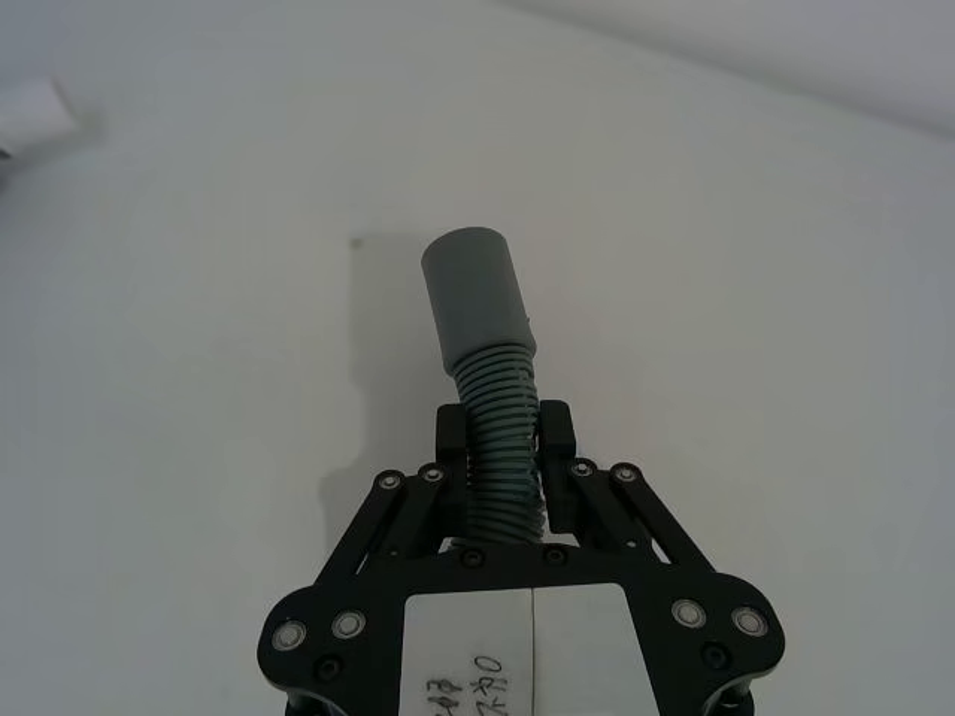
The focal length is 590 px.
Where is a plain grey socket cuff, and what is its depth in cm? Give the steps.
Pixel: (479, 291)
Endpoints: (432, 307), (518, 287)
Span in the image = sqrt((518 - 432)^2 + (307 - 287)^2) = 88 px
True span: about 2.6 cm
Depth = focal length * true span / span in the image = 590 * 2.6 / 88 = 17.4 cm
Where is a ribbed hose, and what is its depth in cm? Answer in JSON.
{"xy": [503, 433], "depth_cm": 16.1}
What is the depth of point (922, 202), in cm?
23.0
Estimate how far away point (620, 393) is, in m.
0.200
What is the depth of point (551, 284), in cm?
21.2
